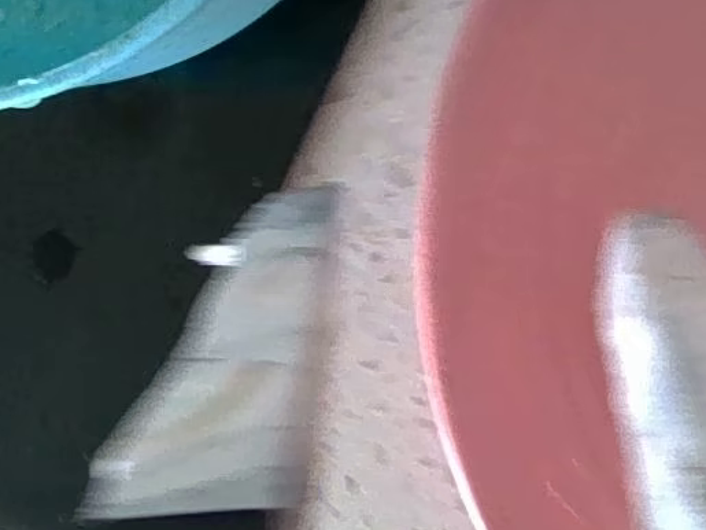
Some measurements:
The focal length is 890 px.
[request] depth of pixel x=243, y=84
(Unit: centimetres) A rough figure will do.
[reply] ~17 cm
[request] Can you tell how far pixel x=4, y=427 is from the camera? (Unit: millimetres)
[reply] ~188 mm
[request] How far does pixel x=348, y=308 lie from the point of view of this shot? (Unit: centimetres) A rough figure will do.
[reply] ~17 cm
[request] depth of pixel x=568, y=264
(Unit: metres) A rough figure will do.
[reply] ~0.15 m
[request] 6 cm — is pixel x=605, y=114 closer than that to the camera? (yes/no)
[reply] No
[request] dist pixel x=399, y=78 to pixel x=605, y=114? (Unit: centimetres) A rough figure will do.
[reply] ~4 cm
